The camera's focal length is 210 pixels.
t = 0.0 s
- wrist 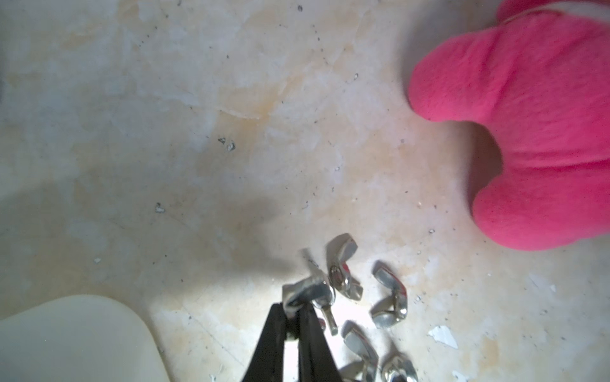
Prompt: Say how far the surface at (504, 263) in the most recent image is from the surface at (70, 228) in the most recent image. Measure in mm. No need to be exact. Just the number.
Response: 263

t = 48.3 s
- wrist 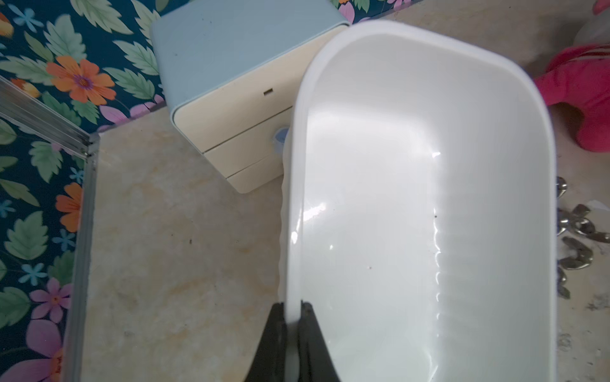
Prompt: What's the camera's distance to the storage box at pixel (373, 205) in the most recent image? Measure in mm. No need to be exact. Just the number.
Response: 152

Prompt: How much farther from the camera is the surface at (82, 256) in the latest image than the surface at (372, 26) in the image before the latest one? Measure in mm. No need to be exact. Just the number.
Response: 211

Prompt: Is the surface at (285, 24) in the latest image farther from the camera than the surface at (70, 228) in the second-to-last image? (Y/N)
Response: Y.

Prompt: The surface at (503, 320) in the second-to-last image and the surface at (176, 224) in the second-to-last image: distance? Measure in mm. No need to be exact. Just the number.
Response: 210

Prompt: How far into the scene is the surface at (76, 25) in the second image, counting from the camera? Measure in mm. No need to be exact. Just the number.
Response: 328

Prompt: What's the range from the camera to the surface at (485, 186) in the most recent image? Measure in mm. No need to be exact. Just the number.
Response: 143

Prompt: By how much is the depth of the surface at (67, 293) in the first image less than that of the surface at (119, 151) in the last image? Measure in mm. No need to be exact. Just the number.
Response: 283

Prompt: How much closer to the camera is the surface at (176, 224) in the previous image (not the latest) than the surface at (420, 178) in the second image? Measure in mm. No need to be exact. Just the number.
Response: 34

